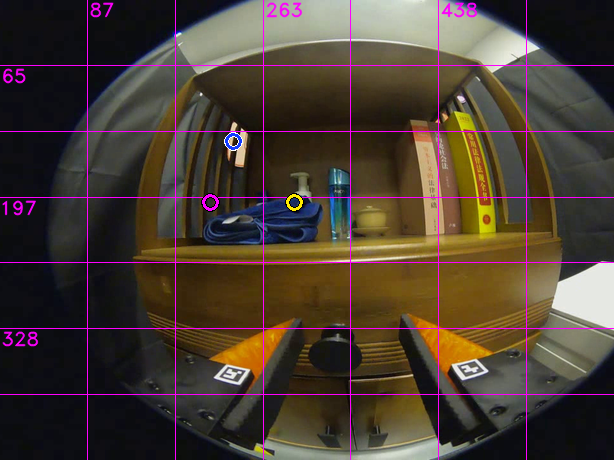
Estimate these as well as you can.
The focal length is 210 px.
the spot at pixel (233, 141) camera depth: 537 mm
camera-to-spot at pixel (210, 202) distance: 475 mm
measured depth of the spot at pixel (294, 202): 410 mm
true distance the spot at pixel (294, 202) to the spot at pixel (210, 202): 226 mm
